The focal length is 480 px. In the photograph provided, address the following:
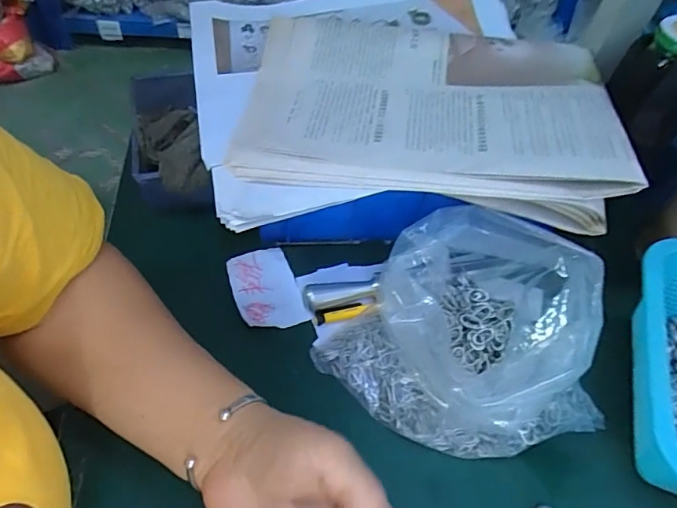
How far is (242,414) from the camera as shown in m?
0.255

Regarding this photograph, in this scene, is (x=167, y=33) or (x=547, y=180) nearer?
(x=547, y=180)

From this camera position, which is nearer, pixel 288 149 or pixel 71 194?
pixel 71 194

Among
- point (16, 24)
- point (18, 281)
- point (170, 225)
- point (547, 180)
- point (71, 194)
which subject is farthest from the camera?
point (16, 24)

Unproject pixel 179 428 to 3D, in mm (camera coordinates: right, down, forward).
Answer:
(-85, 93, 254)

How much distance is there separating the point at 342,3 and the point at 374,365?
346mm

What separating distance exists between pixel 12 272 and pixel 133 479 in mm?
167

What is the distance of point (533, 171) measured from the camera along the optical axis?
33.8cm

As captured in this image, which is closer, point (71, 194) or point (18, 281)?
point (18, 281)

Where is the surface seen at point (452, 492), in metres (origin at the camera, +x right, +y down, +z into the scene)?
(0.075, 0.158, 0.325)

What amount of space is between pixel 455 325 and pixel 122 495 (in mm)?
249

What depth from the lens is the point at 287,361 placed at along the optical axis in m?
0.404

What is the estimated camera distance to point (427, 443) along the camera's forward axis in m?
0.332

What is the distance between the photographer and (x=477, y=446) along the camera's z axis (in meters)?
0.328

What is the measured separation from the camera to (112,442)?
1.035ft

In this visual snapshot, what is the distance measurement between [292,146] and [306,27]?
6.26 inches

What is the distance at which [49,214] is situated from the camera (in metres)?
0.241

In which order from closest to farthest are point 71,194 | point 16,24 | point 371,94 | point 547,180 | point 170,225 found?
point 71,194 < point 547,180 < point 371,94 < point 170,225 < point 16,24

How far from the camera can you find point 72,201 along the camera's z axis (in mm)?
266

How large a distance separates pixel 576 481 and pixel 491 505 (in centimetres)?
6.3

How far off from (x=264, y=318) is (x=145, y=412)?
13.6cm

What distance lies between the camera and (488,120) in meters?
0.372

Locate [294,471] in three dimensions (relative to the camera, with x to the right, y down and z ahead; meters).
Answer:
(-0.021, 0.103, 0.227)
